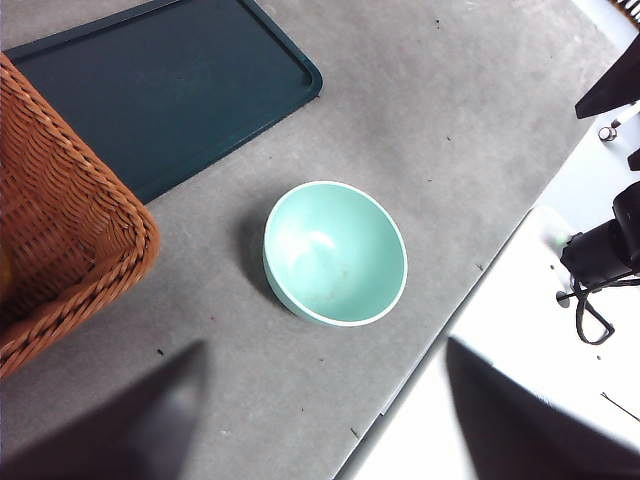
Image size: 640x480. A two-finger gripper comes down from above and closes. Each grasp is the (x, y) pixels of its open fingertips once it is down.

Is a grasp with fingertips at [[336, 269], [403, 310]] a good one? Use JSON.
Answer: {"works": true}

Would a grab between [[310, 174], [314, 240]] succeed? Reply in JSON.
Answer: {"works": true}

